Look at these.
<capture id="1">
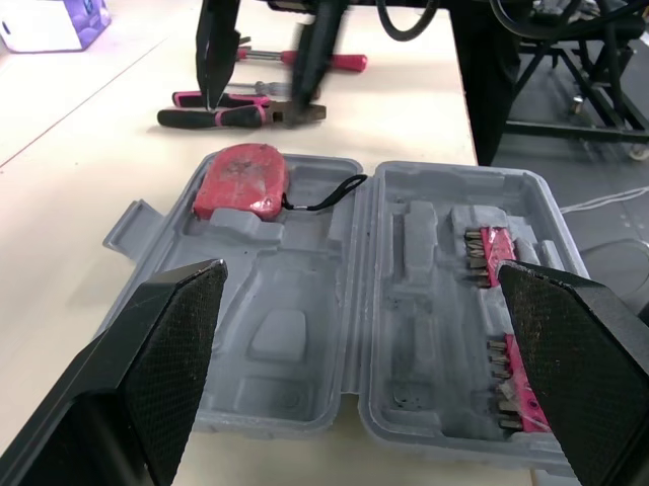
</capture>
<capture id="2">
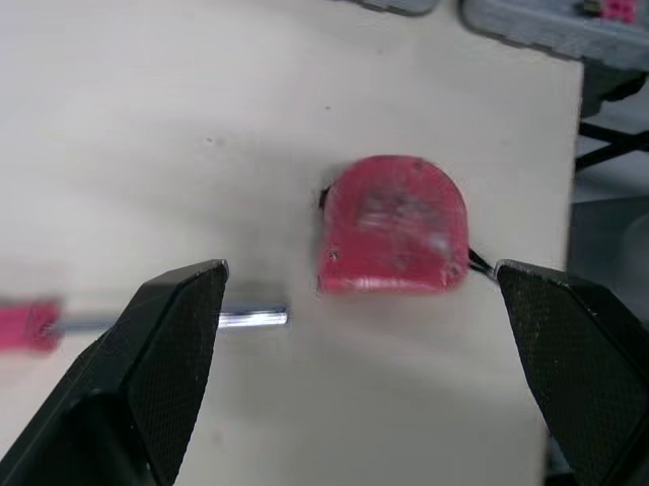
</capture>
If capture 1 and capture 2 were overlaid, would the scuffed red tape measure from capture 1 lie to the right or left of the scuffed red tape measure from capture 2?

left

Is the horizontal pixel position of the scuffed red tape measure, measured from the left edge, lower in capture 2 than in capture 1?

no

